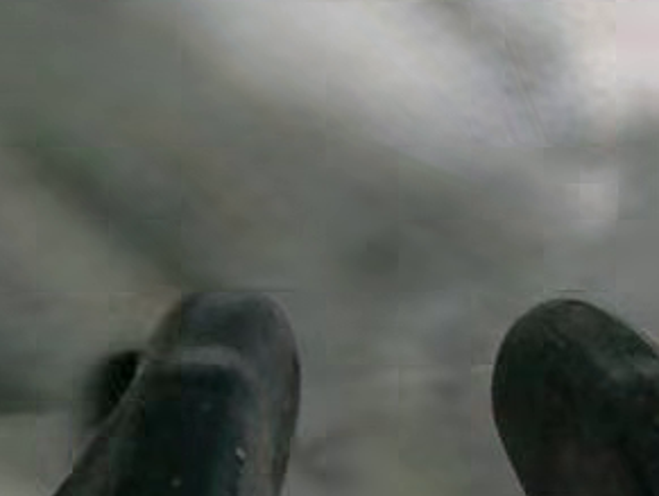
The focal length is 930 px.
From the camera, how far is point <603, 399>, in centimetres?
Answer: roughly 7.5 centimetres
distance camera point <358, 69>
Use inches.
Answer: roughly 26.0 inches
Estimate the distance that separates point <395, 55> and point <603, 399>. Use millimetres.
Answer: roughly 611 millimetres
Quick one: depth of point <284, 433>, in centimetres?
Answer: roughly 8.6 centimetres
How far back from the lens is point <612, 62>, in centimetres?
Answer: roughly 69.7 centimetres
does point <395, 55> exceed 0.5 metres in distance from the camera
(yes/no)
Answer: yes
